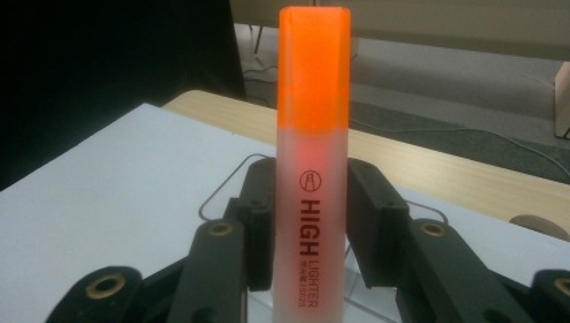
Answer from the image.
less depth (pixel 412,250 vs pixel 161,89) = Pixel 412,250
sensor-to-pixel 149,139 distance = 41.2cm
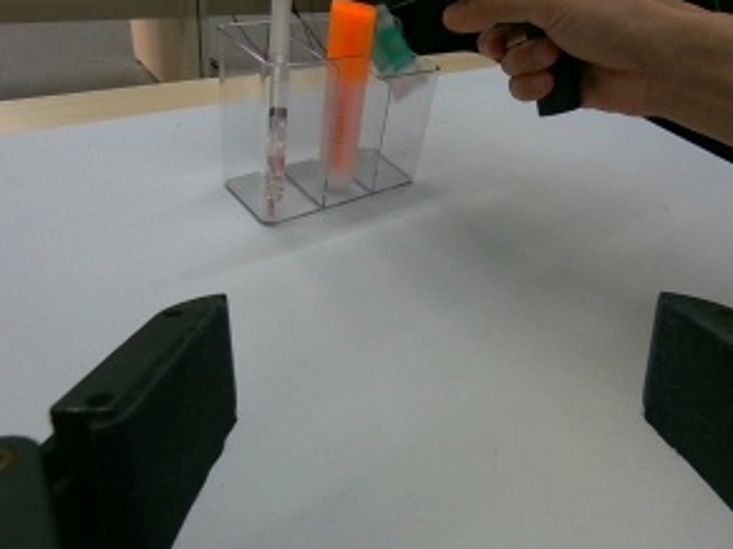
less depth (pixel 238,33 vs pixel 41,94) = Pixel 238,33
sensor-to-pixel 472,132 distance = 49.1cm
